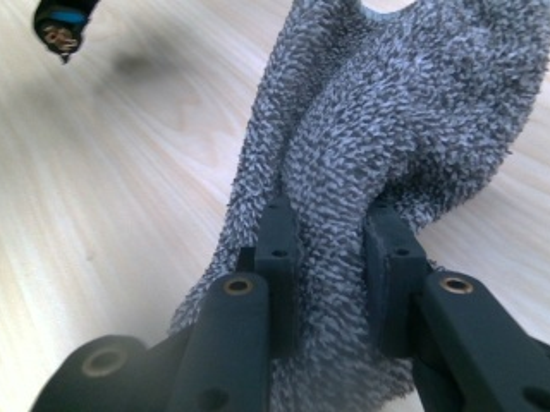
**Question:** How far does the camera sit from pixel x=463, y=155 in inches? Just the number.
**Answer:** 3.7

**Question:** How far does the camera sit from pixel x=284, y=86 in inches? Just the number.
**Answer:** 4.3

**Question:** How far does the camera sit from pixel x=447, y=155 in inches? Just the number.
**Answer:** 3.7

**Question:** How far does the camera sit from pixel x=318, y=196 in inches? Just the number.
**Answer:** 3.7

